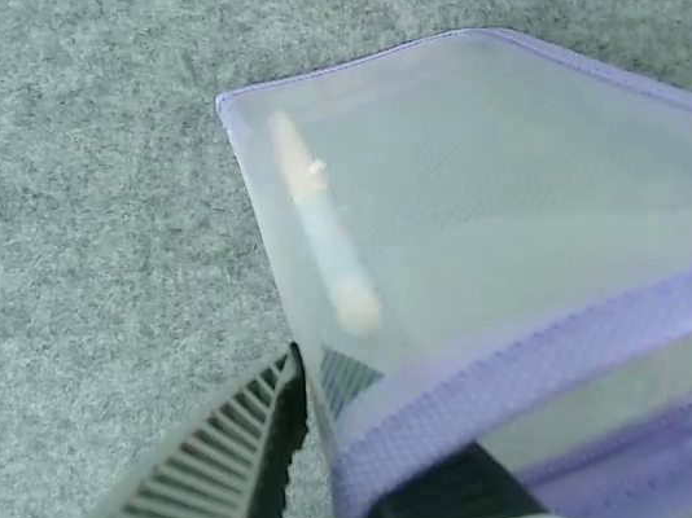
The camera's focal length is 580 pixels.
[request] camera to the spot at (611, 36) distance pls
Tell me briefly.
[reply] The camera is separated from the spot at (611, 36) by 26.5 cm.
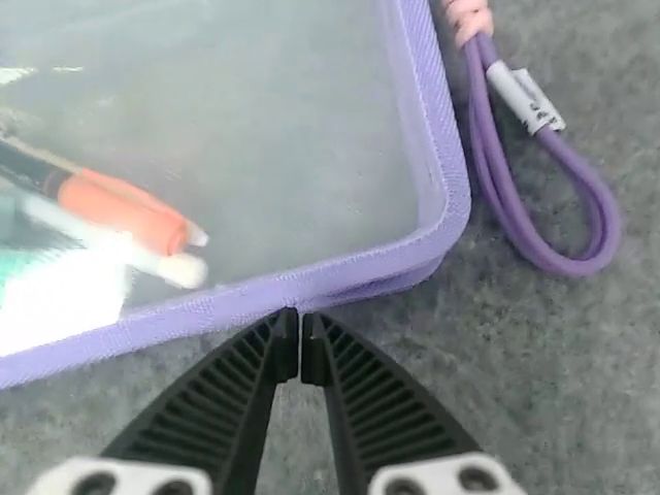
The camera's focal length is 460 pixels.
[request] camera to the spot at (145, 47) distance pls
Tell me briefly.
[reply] The camera is separated from the spot at (145, 47) by 18.6 cm.
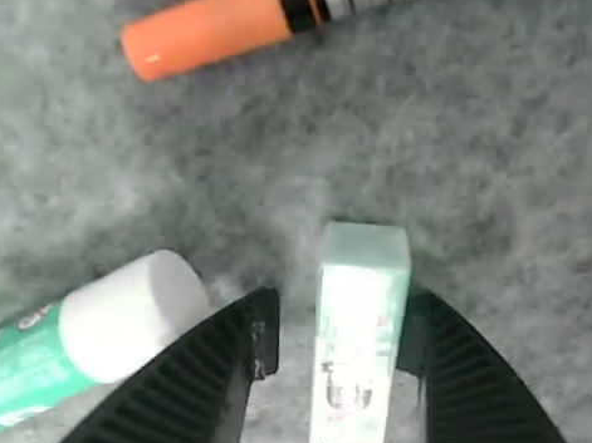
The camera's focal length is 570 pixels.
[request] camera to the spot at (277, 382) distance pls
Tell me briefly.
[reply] The camera is separated from the spot at (277, 382) by 14.0 cm.
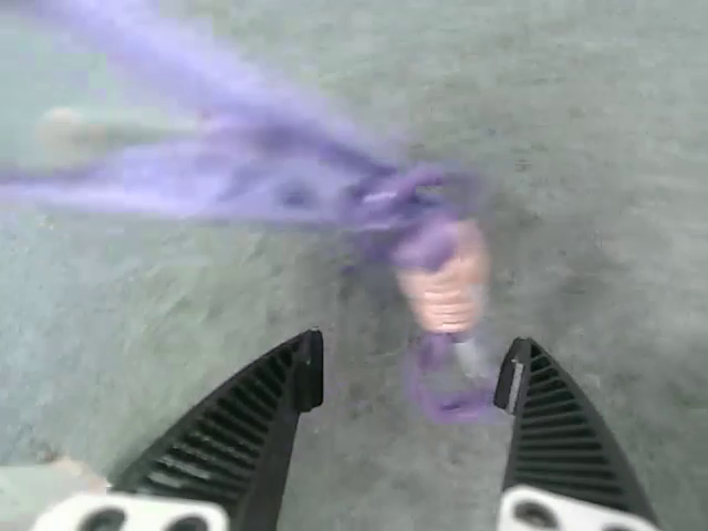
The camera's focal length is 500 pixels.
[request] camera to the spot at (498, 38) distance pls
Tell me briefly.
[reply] The camera is separated from the spot at (498, 38) by 31.1 cm.
